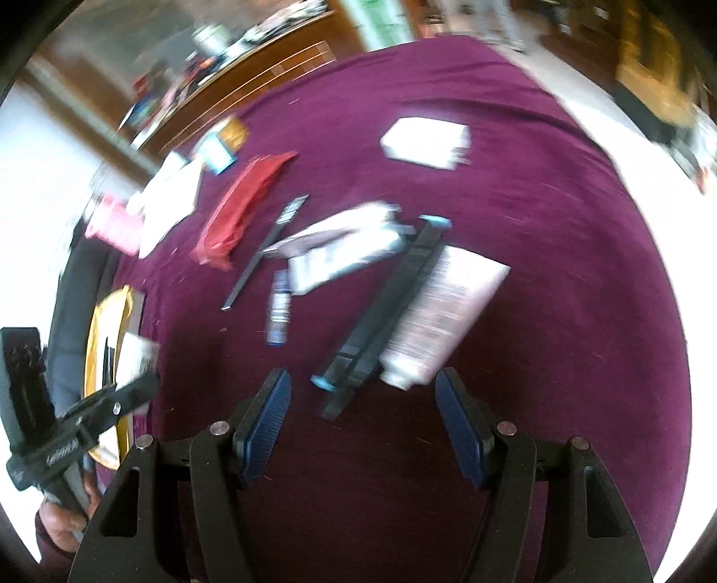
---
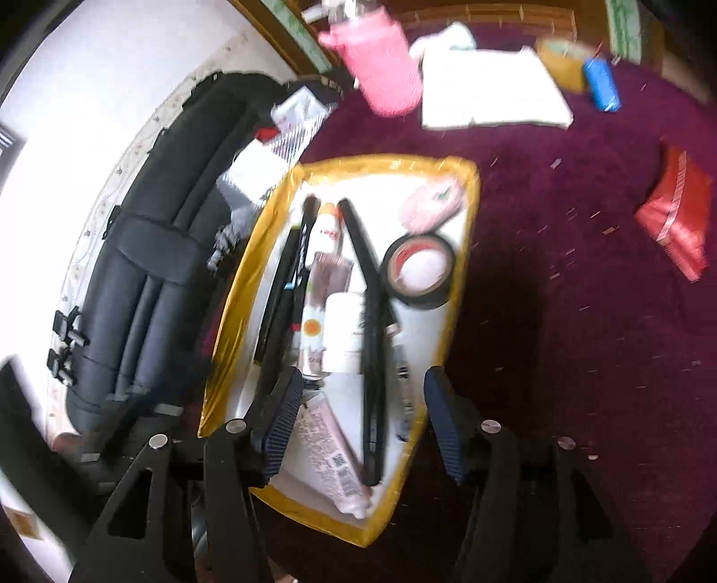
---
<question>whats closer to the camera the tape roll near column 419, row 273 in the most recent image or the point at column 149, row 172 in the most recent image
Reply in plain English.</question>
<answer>the tape roll near column 419, row 273 in the most recent image</answer>
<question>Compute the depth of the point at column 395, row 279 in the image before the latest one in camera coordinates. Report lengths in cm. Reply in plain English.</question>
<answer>Estimated at 18.4 cm.</answer>
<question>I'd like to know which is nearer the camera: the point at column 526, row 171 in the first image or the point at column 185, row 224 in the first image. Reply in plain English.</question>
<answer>The point at column 526, row 171 in the first image sits closer.</answer>
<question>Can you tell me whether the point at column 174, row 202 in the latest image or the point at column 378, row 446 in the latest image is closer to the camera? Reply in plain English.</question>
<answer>That would be the point at column 378, row 446 in the latest image.</answer>
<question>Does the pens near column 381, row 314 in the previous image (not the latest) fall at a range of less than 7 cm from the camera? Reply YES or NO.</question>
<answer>NO</answer>
